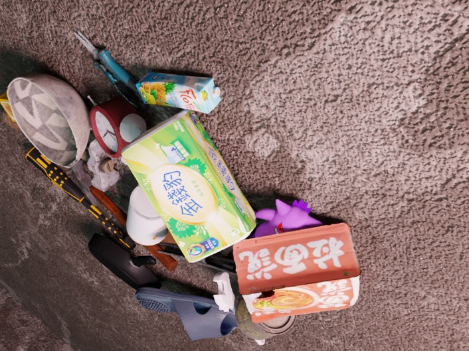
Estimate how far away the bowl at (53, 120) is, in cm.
107.1
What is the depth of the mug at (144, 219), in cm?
113.1
